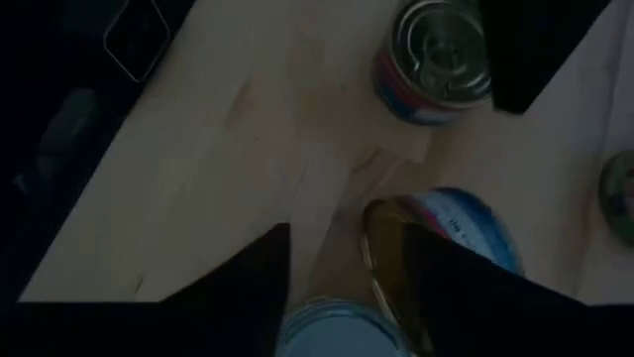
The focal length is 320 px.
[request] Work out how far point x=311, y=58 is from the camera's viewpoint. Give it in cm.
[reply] Roughly 23.2cm from the viewpoint.
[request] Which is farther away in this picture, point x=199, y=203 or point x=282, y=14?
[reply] point x=282, y=14
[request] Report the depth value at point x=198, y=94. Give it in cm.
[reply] Around 21.5cm.
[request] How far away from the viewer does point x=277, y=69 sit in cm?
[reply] Looks like 22.6cm.
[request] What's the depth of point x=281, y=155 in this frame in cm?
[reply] The camera is 21.6cm from point x=281, y=155.
